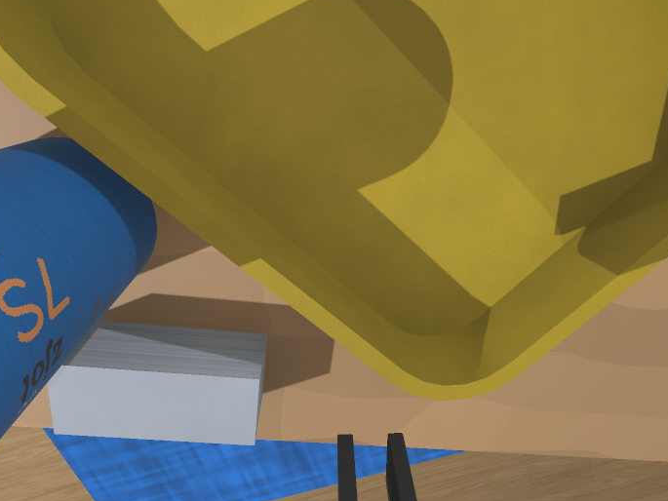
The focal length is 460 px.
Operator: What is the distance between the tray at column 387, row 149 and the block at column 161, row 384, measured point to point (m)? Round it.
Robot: roughly 0.13 m
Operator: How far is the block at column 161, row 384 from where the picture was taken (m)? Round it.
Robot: roughly 0.19 m
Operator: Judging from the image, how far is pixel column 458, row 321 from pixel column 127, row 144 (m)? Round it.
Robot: roughly 0.16 m
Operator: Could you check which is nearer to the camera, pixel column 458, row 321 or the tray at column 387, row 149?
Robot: the tray at column 387, row 149
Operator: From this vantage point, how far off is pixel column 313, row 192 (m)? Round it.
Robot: roughly 0.19 m
